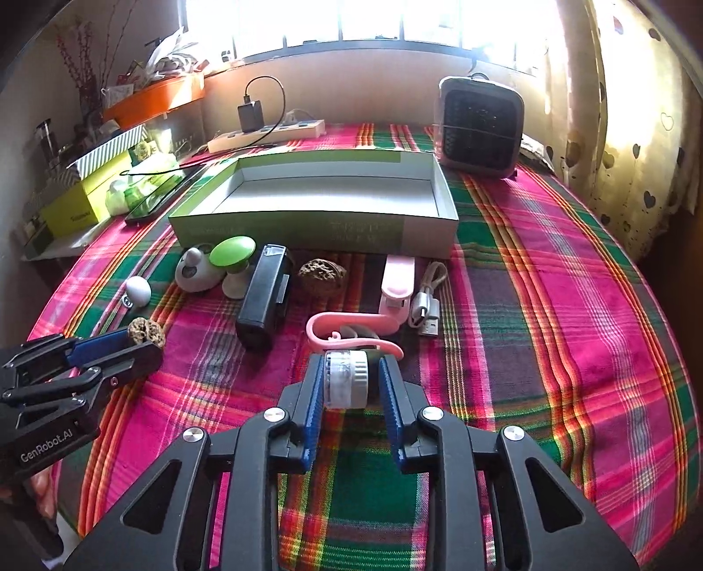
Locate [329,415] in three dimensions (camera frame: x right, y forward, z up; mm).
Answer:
(-9, 117, -56)

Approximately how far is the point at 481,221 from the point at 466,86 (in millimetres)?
179

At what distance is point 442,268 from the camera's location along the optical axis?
17.9cm

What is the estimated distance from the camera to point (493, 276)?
17.9 cm

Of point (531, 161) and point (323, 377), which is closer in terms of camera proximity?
point (323, 377)

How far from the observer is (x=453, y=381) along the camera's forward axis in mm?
129

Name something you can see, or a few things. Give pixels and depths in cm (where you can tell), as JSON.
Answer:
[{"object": "curved pink hook", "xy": [354, 320], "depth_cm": 14.0}, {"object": "open green-sided box", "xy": [308, 229], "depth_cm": 19.0}, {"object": "coiled USB cable", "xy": [426, 299]}, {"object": "small heater", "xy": [479, 128], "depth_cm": 25.6}, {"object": "pink clip", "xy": [396, 281], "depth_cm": 14.8}, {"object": "power strip", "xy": [268, 134], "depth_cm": 44.9}]

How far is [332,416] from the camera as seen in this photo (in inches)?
4.61

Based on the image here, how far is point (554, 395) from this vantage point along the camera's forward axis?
0.112 metres

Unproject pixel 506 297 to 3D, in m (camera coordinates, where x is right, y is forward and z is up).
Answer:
(0.108, 0.165, -0.002)

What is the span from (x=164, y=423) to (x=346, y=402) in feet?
0.347

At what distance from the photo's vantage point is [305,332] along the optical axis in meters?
0.154

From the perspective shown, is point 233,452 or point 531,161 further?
point 531,161

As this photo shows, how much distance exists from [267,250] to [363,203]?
0.124 meters

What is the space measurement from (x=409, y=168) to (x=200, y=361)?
278 millimetres

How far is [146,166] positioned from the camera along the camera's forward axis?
1.081ft

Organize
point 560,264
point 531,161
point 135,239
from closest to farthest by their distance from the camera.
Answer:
point 560,264 → point 135,239 → point 531,161

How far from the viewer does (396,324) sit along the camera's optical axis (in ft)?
0.464
